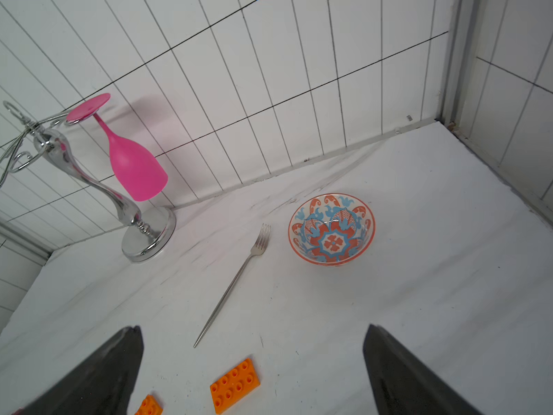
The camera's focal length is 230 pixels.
Tell me the distance from the camera to the spot at pixel (41, 74). Give it in cm. No need to be exact. Say it as you would aloud.

Thirty-nine centimetres.

What depth does the camera see the spot at pixel (212, 119) at? Give it in cm. No need to be exact. Say it as you would aloud.

Forty-eight centimetres.

Distance between the spot at pixel (46, 147) and the spot at pixel (527, 316) please
Give it in cm. No need to be exact. Say it as you would aloud.

Seventy centimetres.

